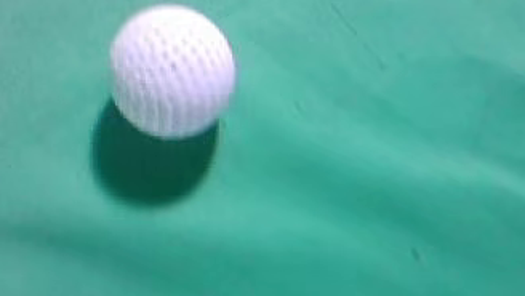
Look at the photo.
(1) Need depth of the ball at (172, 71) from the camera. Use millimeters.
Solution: 228 millimeters
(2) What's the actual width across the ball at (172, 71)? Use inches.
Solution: 1.5 inches
